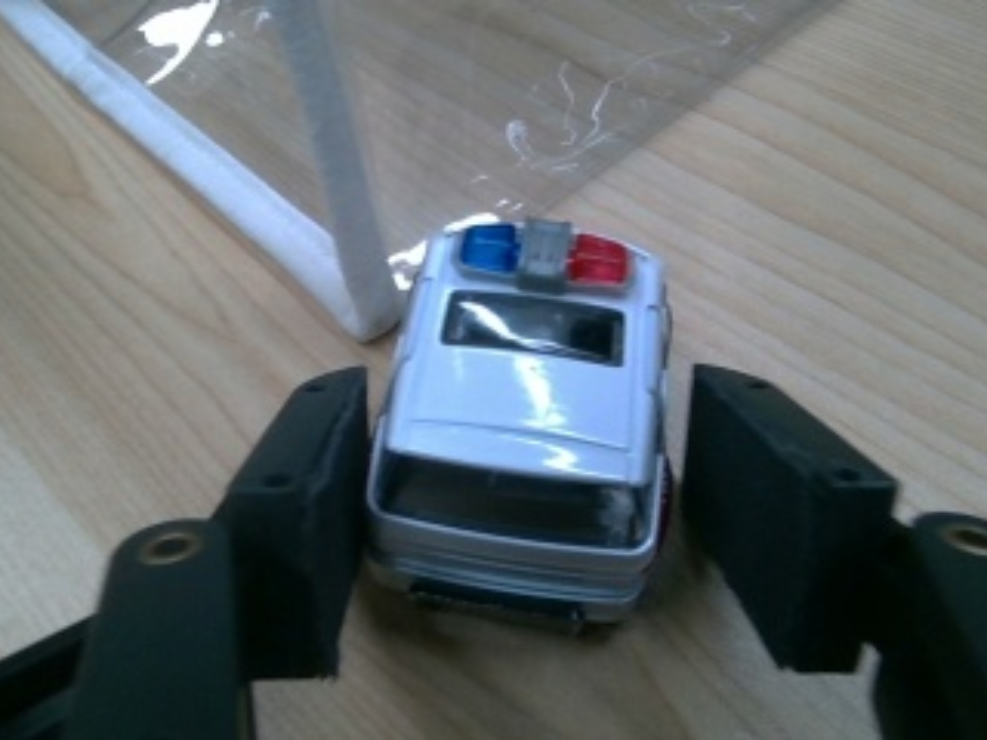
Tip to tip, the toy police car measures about 4.9 centimetres.
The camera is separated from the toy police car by 8.0 centimetres.
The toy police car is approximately 3.0 centimetres in width.
